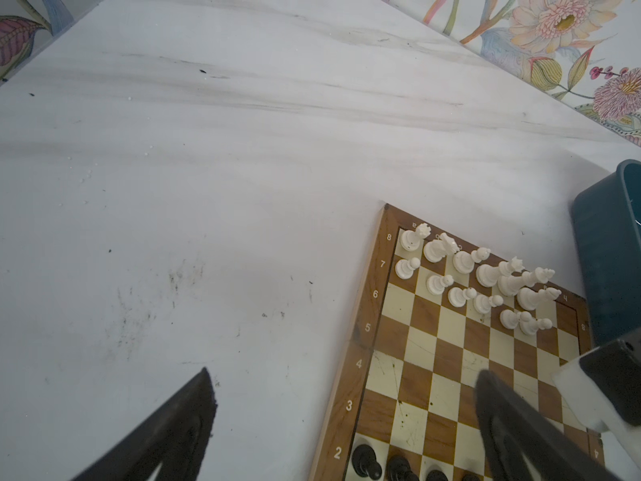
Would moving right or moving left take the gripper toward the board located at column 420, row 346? right
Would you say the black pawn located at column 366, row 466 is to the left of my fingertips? no
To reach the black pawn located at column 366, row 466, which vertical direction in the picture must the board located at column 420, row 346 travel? down
